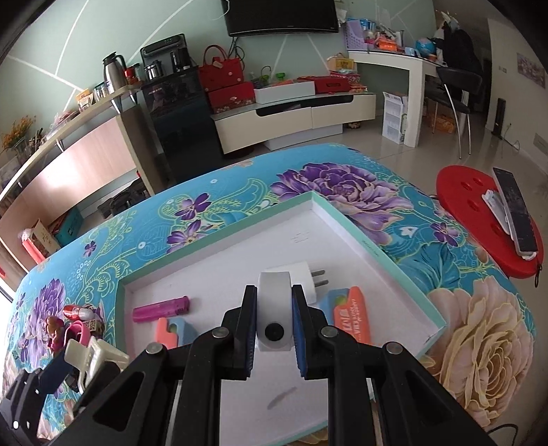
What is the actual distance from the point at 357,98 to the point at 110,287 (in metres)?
1.802

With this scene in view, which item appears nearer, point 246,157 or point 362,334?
point 362,334

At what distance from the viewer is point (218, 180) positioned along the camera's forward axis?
0.391 meters

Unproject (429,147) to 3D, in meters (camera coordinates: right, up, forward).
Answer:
(1.314, 0.664, 1.387)

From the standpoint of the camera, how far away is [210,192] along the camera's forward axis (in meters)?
0.370

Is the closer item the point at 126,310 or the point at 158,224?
the point at 126,310

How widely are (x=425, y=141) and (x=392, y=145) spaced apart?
18.36 inches

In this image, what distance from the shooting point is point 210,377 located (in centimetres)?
5.0

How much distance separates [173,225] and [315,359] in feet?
1.048

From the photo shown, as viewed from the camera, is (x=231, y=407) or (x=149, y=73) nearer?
(x=231, y=407)

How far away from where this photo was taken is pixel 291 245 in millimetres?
258

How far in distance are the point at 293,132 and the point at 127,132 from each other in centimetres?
103.4

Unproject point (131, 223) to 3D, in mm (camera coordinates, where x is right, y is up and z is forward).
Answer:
(-273, 4, 348)

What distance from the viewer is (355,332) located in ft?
0.490

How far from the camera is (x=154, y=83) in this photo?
2.680ft

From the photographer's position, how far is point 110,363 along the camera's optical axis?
0.087 metres

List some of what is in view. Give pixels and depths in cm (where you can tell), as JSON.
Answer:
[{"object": "white plug charger", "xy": [303, 281]}, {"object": "magenta lighter", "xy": [162, 308], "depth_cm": 20.6}, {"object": "red stool", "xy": [482, 220]}]

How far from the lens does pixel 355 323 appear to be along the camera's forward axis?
0.509 ft
